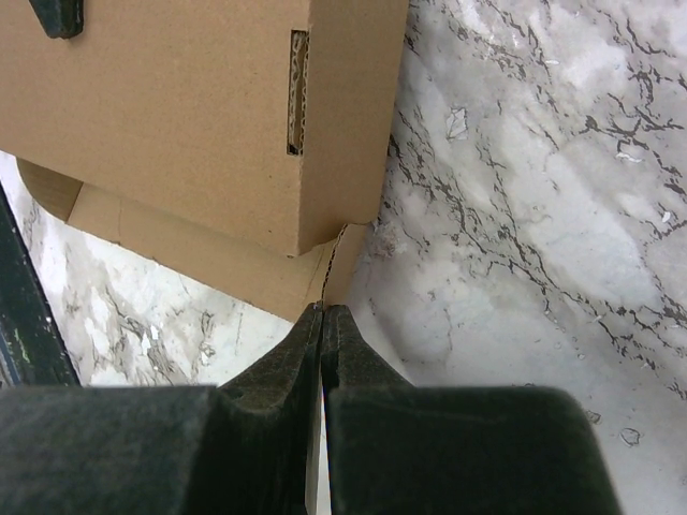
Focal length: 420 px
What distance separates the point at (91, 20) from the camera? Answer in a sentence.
The depth of the point at (91, 20) is 141mm.
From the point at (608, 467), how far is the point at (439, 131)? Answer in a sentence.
distance from the point at (608, 467) to the point at (439, 131) is roughly 131mm
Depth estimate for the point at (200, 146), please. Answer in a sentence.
The camera's distance to the point at (200, 146) comes out to 130mm.
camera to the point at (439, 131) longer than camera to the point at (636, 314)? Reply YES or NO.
YES.
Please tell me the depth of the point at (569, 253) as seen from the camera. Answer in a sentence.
The camera is separated from the point at (569, 253) by 141mm.
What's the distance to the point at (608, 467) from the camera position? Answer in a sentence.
Seen from the camera, the point at (608, 467) lies at a depth of 142mm.
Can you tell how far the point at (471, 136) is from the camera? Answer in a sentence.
From the lens, the point at (471, 136) is about 152mm away.
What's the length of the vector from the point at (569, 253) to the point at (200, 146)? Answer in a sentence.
A straight line from the point at (569, 253) to the point at (200, 146) would be 125mm long.
